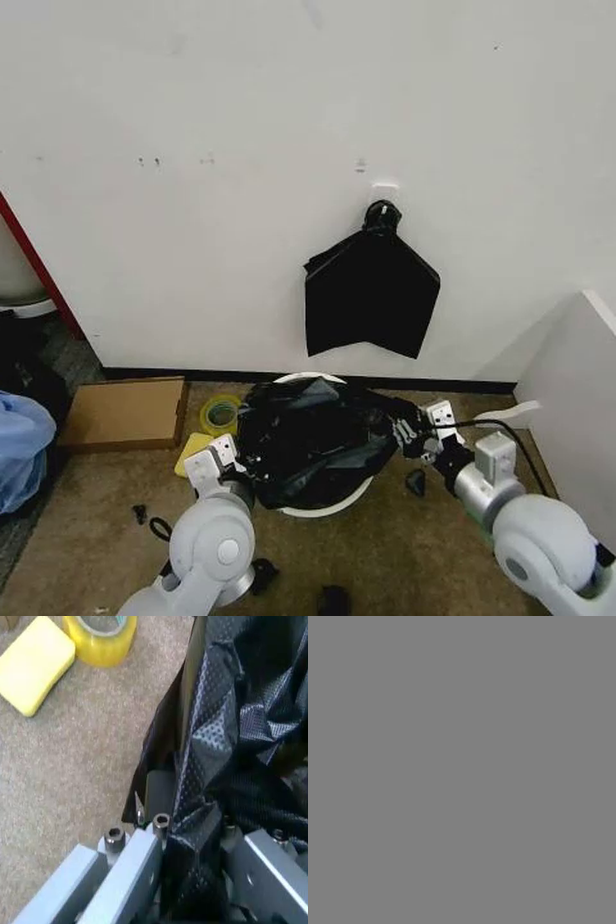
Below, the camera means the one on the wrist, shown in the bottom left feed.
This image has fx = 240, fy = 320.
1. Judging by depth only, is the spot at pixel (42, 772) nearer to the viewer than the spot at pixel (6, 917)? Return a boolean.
false
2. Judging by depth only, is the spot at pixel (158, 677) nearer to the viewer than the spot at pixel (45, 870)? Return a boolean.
false
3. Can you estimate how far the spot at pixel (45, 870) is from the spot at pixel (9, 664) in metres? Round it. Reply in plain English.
Roughly 0.22 metres in a straight line.
